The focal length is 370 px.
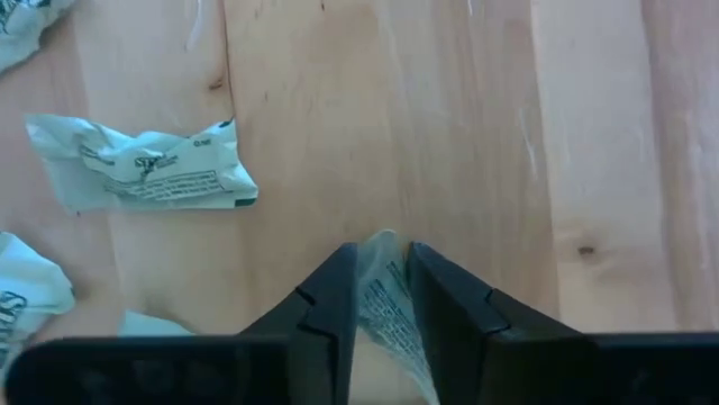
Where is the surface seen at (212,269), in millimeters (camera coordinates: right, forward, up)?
(-43, 109, -20)

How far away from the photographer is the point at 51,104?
0.106m

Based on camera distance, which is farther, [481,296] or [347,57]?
[347,57]

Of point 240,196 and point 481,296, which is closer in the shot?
point 481,296

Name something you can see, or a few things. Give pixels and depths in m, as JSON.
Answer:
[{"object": "sachet", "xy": [387, 304], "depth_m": 0.107}]

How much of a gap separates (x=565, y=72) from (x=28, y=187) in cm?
15.9

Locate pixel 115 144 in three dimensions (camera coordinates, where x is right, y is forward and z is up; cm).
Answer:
(-6.3, 9.4, 1.4)

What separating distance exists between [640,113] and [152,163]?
0.135 meters

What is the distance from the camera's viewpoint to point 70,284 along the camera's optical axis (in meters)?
0.110

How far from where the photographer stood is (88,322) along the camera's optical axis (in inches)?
4.39

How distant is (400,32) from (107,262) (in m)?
0.109

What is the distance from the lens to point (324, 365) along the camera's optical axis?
0.049 meters

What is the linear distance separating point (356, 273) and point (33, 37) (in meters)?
0.112

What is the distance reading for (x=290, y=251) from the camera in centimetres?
10.8

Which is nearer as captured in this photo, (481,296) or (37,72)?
(481,296)

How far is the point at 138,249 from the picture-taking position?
10.9 cm

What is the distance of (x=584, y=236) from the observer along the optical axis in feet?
0.344

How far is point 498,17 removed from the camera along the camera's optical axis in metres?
0.101
